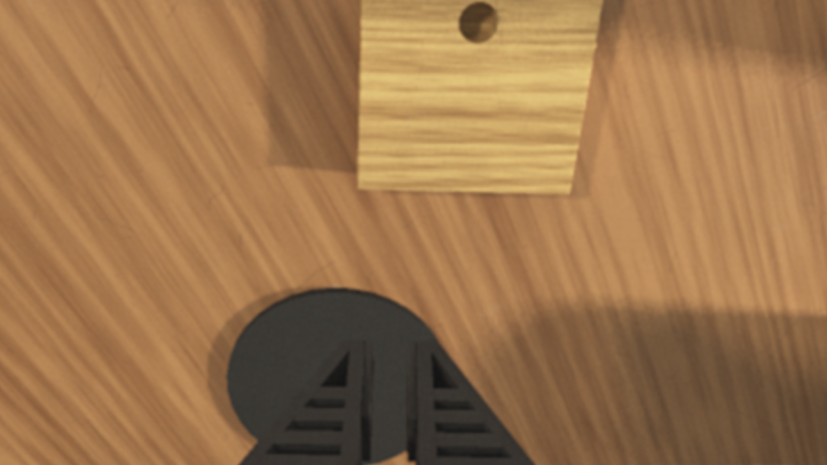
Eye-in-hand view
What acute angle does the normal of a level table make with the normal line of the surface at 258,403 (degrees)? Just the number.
0
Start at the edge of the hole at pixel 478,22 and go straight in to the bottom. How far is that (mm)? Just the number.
11
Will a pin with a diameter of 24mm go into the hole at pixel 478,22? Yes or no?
No
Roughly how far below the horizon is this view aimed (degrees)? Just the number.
63
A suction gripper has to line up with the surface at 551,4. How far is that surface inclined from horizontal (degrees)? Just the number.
0
